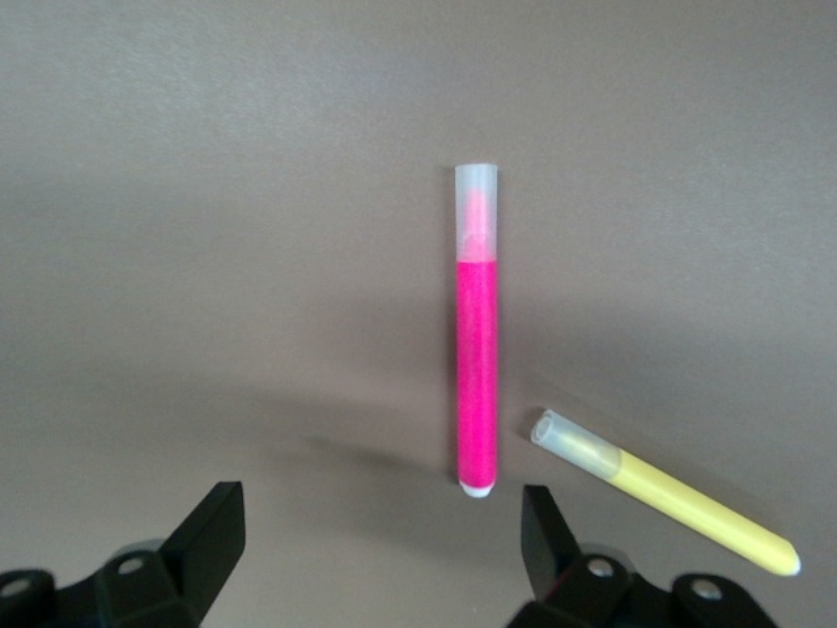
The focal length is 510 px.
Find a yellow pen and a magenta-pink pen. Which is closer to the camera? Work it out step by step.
Yellow pen: at (556, 432), depth ≈ 20.5 cm
Magenta-pink pen: at (475, 177), depth ≈ 18.3 cm
Comparison: 18.3 < 20.5
Closer to the camera: magenta-pink pen
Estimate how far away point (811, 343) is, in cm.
20.8
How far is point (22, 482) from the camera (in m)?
0.212
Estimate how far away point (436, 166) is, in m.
0.191
